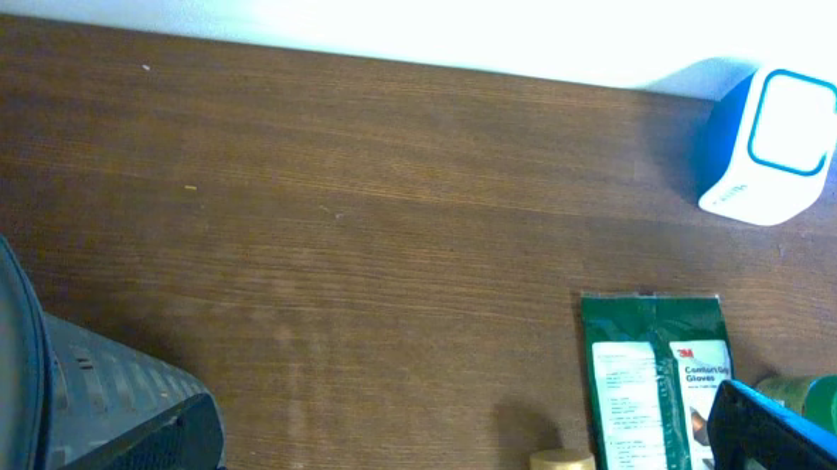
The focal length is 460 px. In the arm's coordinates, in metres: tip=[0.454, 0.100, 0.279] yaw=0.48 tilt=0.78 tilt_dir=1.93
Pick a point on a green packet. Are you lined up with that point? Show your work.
Green packet: pixel (656, 334)
Where the gripper would land if it went straight down: (409, 408)
Offset right in the picture ≈ 0.215 m
Offset up in the picture ≈ 0.062 m
Picture right, in the arm's axes = (cos(yaw), sin(yaw)) = (cos(0.48), sin(0.48)) = (0.887, 0.462)
Picture up, in the arm's axes = (-sin(yaw), cos(yaw)) = (-0.462, 0.887)
Move = offset right * picture right + offset up * picture up = 0.215 * (0.887, 0.462) + 0.062 * (-0.462, 0.887) = (0.162, 0.154) m
New position = tip + move = (0.454, 0.100) + (0.162, 0.154) = (0.616, 0.254) m
Distance to move = sqrt(0.162^2 + 0.154^2) = 0.224 m
Lined up (within 0.02 m)? 0.224 >= 0.02, so no
